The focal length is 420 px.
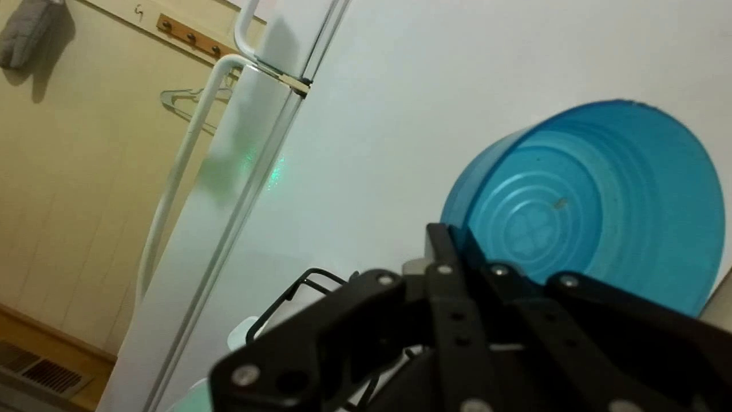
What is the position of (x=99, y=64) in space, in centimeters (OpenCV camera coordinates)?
(-82.1, -43.6, 130.3)

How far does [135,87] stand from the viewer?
1.305m

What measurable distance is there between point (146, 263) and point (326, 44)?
0.419 meters

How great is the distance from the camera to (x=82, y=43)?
51.09 inches

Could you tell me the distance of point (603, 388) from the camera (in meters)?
0.073

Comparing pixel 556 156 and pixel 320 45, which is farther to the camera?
pixel 320 45

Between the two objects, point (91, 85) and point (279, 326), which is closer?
point (279, 326)

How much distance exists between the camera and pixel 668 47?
528mm

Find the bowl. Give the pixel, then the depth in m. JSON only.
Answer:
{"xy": [647, 195], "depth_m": 0.197}

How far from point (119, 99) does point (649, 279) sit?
148.1cm

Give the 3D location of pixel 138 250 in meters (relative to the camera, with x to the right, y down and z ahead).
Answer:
(-0.746, 0.147, 1.382)

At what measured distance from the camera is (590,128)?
0.194 metres

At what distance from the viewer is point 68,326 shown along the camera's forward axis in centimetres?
145.0

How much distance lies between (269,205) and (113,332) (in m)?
1.184

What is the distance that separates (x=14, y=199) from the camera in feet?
4.559

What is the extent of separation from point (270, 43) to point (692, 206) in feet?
1.678

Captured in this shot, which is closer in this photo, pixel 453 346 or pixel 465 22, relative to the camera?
pixel 453 346

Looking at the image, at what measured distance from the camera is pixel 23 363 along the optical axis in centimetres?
130.8
